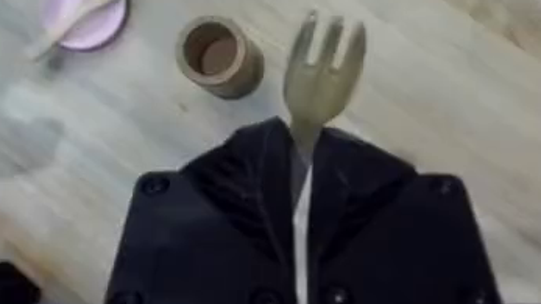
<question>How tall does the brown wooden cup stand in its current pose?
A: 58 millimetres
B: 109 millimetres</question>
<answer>A</answer>
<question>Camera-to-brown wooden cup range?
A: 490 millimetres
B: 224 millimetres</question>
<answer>A</answer>
